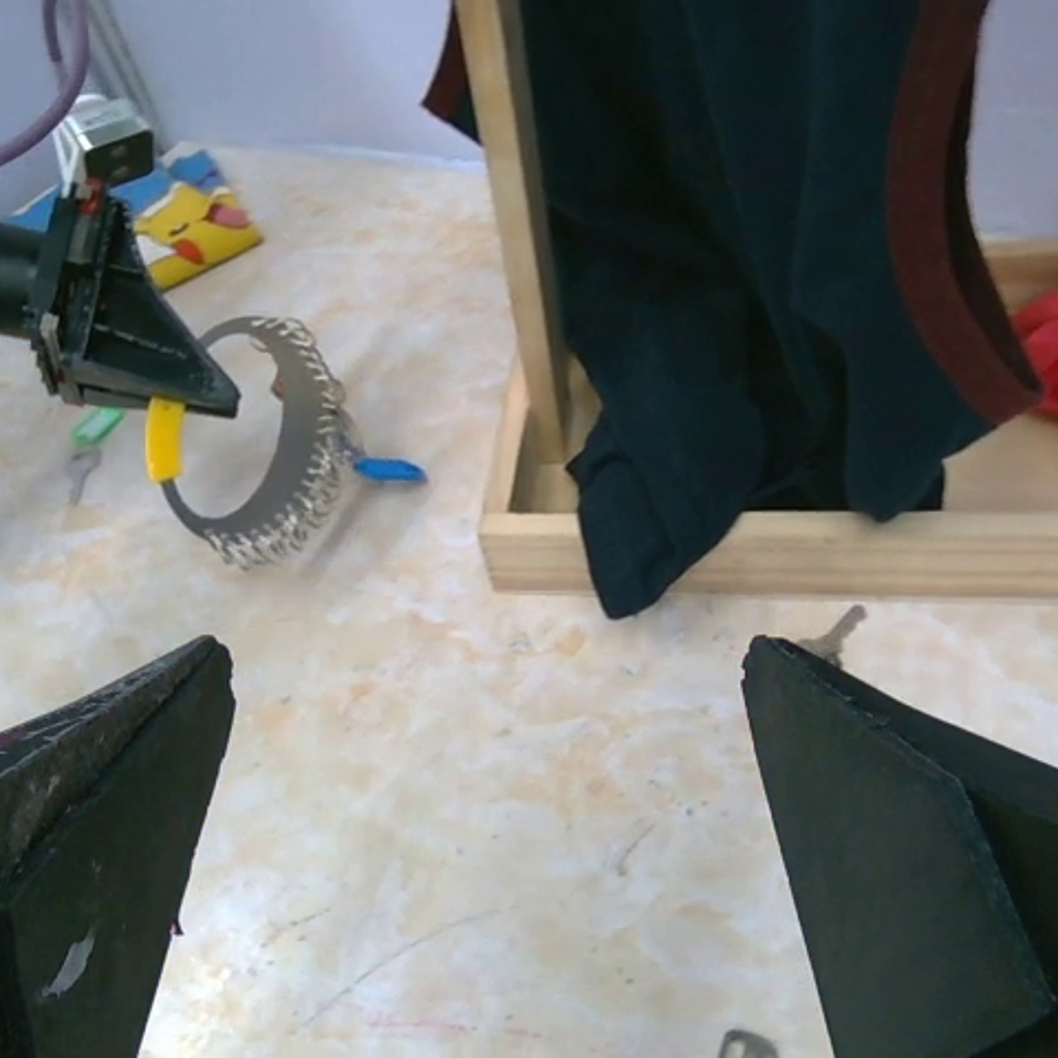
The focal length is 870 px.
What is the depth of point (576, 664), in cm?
44.2
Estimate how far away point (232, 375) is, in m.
0.646
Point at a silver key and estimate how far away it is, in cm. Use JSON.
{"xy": [82, 463], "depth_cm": 61.0}
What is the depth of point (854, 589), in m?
0.433
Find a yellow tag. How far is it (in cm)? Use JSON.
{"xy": [166, 413], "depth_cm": 45.0}
